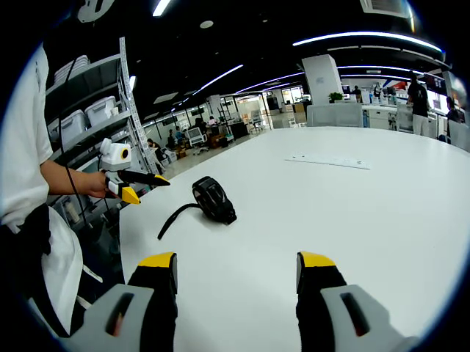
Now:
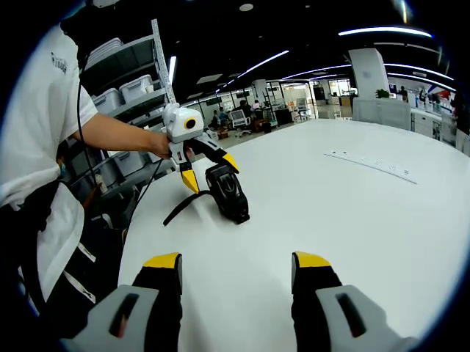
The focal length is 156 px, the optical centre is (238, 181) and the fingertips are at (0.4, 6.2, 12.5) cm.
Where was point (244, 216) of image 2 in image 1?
[232, 217]
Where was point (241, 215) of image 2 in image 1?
[229, 216]
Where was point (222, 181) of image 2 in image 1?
[212, 190]
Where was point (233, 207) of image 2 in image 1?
[222, 211]
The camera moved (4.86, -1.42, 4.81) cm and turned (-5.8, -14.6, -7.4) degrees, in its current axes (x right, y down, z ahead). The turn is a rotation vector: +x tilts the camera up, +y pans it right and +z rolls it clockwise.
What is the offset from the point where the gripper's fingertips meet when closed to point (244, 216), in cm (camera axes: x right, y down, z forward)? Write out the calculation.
In image 1: (232, 217)
Lens distortion: small
Corrected for the turn = (232, 217) rotated by (5.8, 14.6, 7.4) degrees = (268, 203)
Shift in x = 268 - 244 = 24 px
Pixels from centre = 268 - 238 = 30 px
Depth = (focal length * move right - pixels from centre * move ahead) / shift = (156 * 4.86 - 30 * 4.81) / 24 = (758.16 - 144.3) / 24 = 613.86 / 24 = 25.6 cm
Right of the camera ~ 1.1 cm
Down from the camera ~ 6.0 cm
From the fingertips = (right, down, depth) - fingertips = (1.1, 6.0, 25.6) - (0.4, 6.2, 12.5) = (0.7, -0.2, 13.1) cm
If I closed now, would that point be between the fingertips? no
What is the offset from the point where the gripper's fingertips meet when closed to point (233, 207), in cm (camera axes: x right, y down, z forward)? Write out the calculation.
In image 1: (222, 211)
Lens distortion: small
Corrected for the turn = (222, 211) rotated by (5.8, 14.6, 7.4) degrees = (259, 195)
Shift in x = 259 - 233 = 26 px
Pixels from centre = 259 - 238 = 21 px
Depth = (focal length * move right - pixels from centre * move ahead) / shift = (156 * 4.86 - 21 * 4.81) / 26 = (758.16 - 101.01) / 26 = 657.15 / 26 = 25.3 cm
Right of the camera ~ -0.7 cm
Down from the camera ~ 4.4 cm
From the fingertips = (right, down, depth) - fingertips = (-0.7, 4.4, 25.3) - (0.4, 6.2, 12.5) = (-1.1, -1.8, 12.8) cm
If I closed now, would that point be between the fingertips? no
